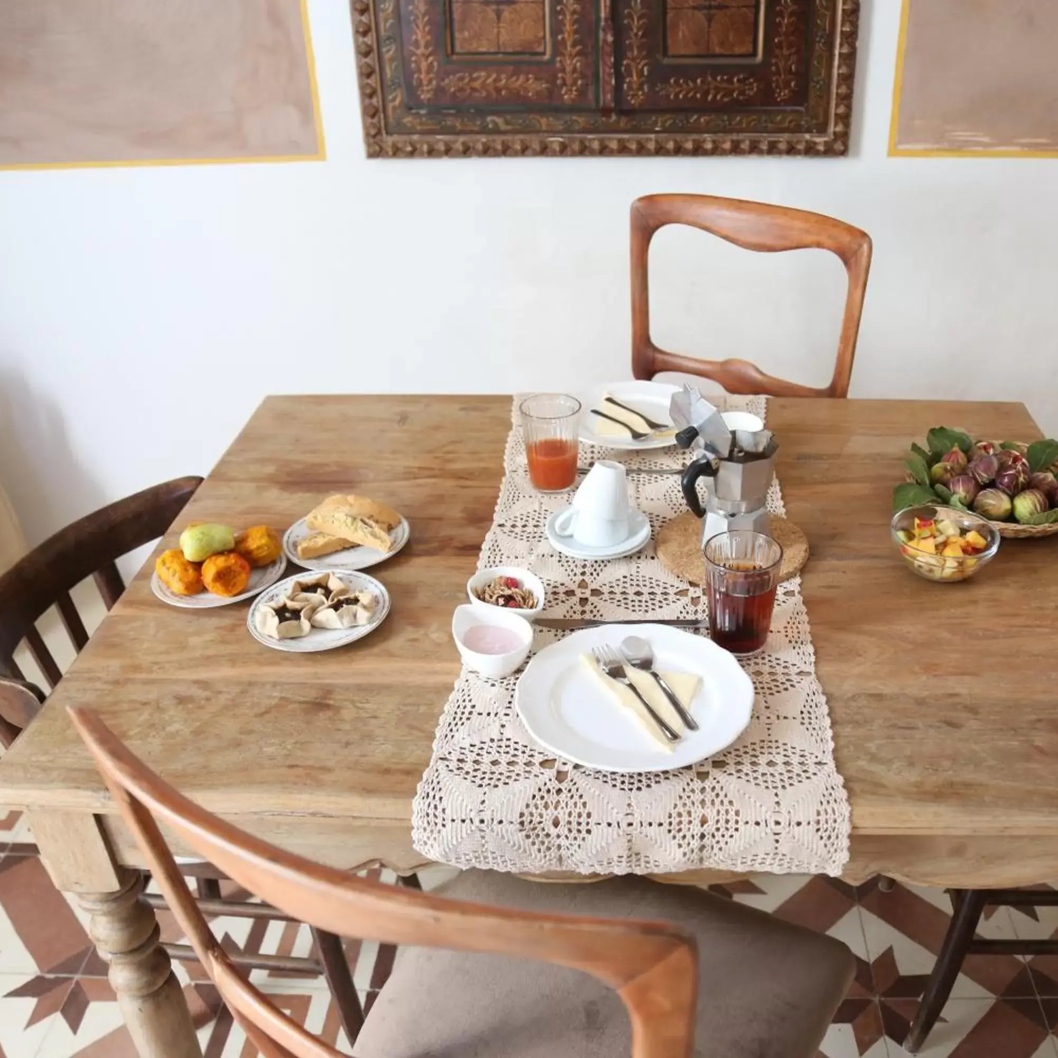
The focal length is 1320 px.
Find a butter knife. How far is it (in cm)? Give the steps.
Position in the image: (599, 623)
Edge pixels: (530, 622), (705, 622)
Size in pixels = 705 - 530 = 175 px
Physical size ≈ 20.6 cm
Depth = focal length * physical size / size in pixels = 1320 * 20.6 / 175 = 155.4 cm
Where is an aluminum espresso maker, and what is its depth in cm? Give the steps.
Position in the image: (722, 467)
Edge pixels: (687, 386), (757, 531)
Size in pixels = sqrt((757 - 687)^2 + (531 - 386)^2) = 161 px
Physical size ≈ 20.0 cm
Depth = focal length * physical size / size in pixels = 1320 * 20.0 / 161 = 164.0 cm
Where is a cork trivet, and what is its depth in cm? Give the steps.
Position in the image: (691, 547)
Edge pixels: (657, 547), (810, 547)
Size in pixels = 810 - 657 = 153 px
Physical size ≈ 19.5 cm
Depth = focal length * physical size / size in pixels = 1320 * 19.5 / 153 = 168.2 cm
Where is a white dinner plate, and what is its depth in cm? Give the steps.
Position in the image: (607, 720)
Edge pixels: (514, 701), (753, 698)
Size in pixels = sqrt((753 - 514)^2 + (701 - 698)^2) = 239 px
Physical size ≈ 25.5 cm
Depth = focal length * physical size / size in pixels = 1320 * 25.5 / 239 = 140.8 cm
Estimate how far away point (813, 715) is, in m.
1.406
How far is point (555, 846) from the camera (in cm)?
129.5
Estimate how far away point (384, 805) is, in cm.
130.8
